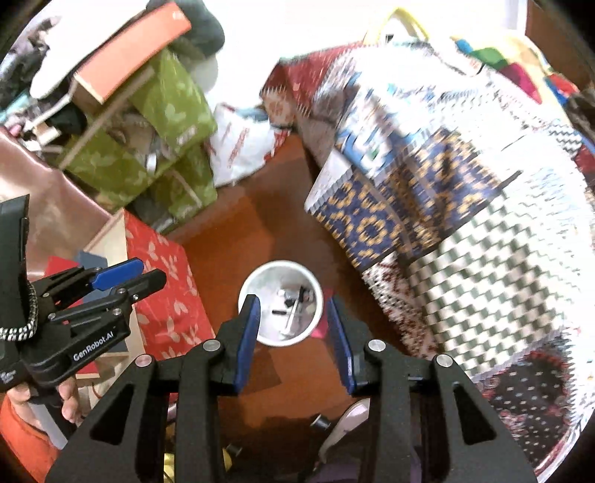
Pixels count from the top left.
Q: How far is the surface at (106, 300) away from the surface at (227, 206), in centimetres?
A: Best guess: 77.6 centimetres.
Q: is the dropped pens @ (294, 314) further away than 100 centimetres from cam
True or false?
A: false
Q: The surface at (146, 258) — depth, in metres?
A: It's about 0.541 metres away.
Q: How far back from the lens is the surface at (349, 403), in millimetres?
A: Somewhere near 518 millimetres.
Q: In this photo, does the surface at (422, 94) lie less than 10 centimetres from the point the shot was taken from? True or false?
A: false
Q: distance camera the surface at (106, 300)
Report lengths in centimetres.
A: About 11.6 centimetres.
